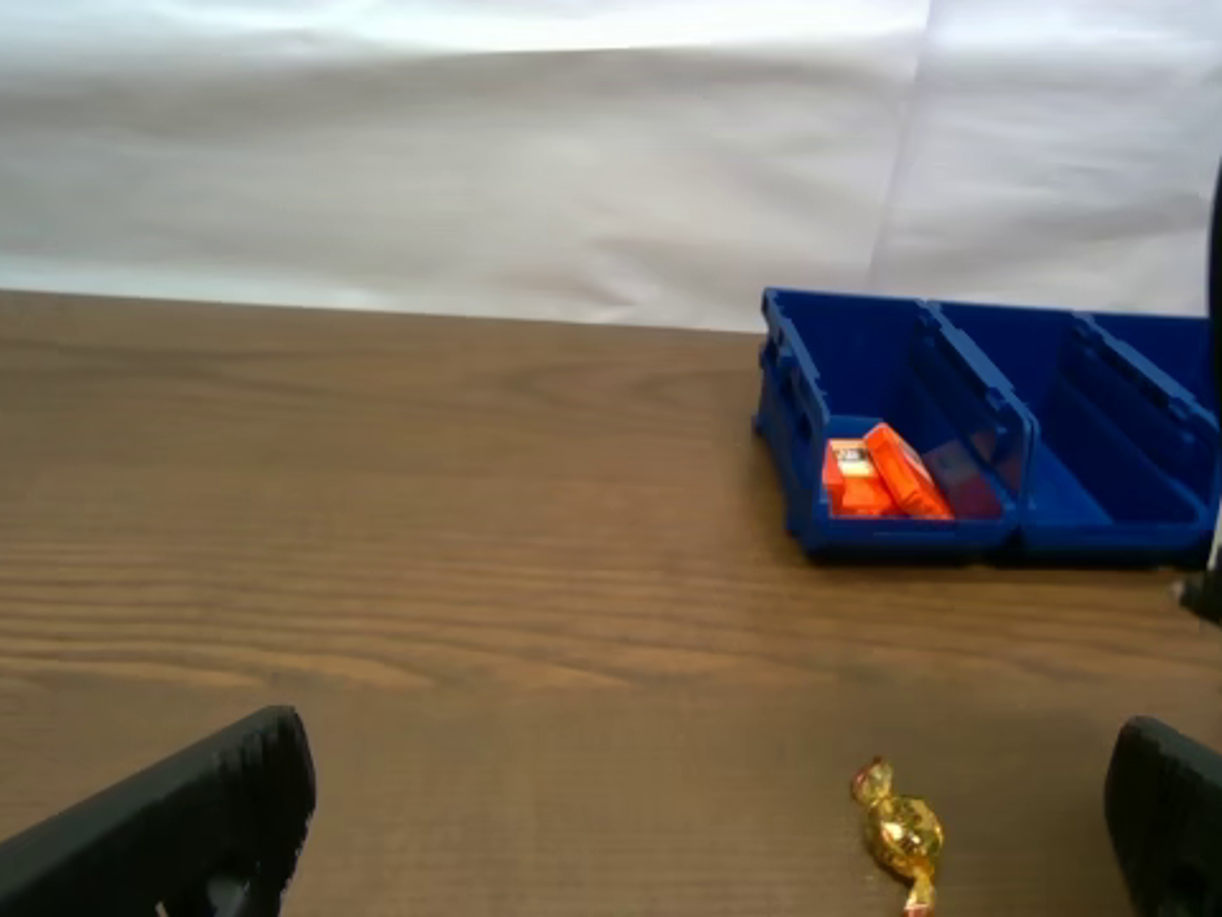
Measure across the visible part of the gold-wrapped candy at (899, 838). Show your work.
Real span: about 2.4 cm
Opposite edges: (874, 852), (936, 818)
Apparent span = sqrt((936 - 874)^2 + (852 - 818)^2) = 71 px
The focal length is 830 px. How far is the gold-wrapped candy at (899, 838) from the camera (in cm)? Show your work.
Distance from the camera = focal length * real span / apparent span = 830 * 2.4 / 71 = 28.1 cm
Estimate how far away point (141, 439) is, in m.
0.430
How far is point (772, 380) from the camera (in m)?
0.459
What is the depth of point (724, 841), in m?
0.271
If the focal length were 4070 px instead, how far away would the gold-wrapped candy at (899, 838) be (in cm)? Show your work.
Distance from the camera = focal length * real span / apparent span = 4070 * 2.4 / 71 = 137.6 cm
